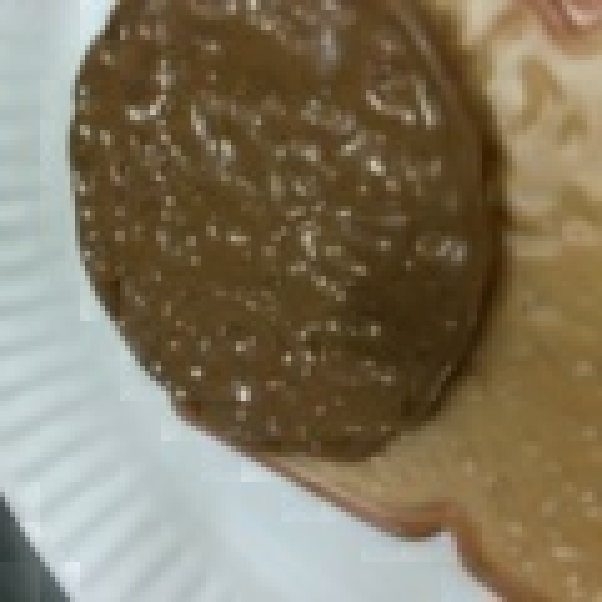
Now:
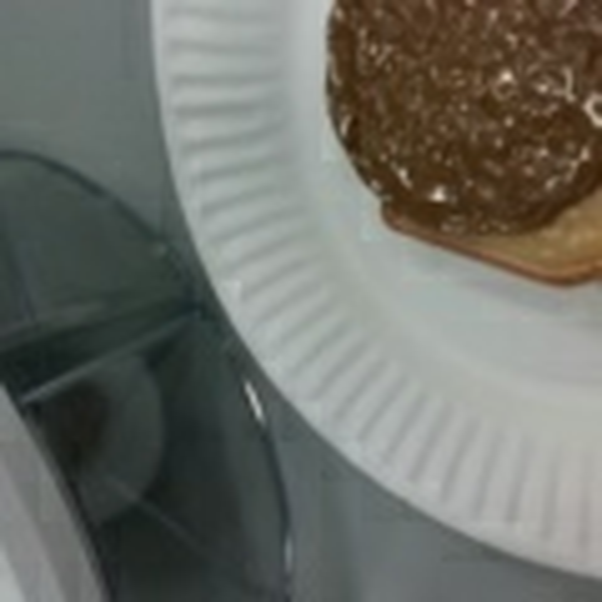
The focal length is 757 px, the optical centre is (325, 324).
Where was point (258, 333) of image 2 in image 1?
[40, 528]
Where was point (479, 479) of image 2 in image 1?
out of view
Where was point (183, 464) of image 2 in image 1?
out of view
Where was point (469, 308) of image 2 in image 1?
[304, 517]
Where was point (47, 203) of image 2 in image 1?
out of view
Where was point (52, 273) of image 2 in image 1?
out of view
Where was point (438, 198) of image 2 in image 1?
[232, 398]
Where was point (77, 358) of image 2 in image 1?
out of view
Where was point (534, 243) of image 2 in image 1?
[362, 474]
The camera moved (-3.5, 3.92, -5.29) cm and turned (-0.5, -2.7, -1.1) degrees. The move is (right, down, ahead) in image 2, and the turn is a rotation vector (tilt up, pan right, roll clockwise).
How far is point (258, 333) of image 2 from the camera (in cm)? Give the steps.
Match in image 1: (40, 528)
Lens distortion: small
Corrected for the turn = (40, 528) rotated by (0.5, 2.7, 1.1) degrees = (77, 513)
Parallax in x = 77 − 258 = -181 px
Pixels from centre = 77 − 325 = -248 px
Depth = (focal length × move right − pixels from centre × move ahead) ÷ parallax = (757 × (-3.5) − (-248) × (-5.29)) ÷ (-181) = (-2649.5 − 1311.92) ÷ (-181) = -3961.42 ÷ (-181) = 21.9 cm
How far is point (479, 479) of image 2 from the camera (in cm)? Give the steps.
Match in image 1: out of view, so can't triangulate
Estimated depth ≈ 19.7 cm
